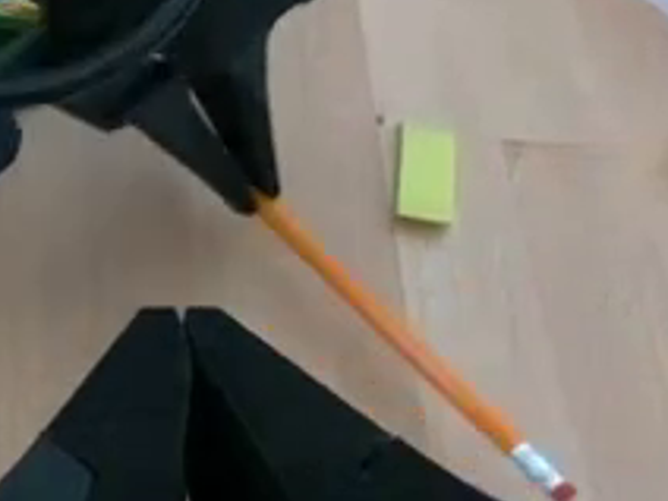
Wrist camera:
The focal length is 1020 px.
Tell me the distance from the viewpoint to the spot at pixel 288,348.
0.343 meters

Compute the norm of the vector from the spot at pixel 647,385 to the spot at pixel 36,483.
0.321 meters

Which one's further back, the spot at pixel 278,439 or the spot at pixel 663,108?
the spot at pixel 663,108

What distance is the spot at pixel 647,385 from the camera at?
0.365 meters

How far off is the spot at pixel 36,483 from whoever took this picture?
0.066 meters

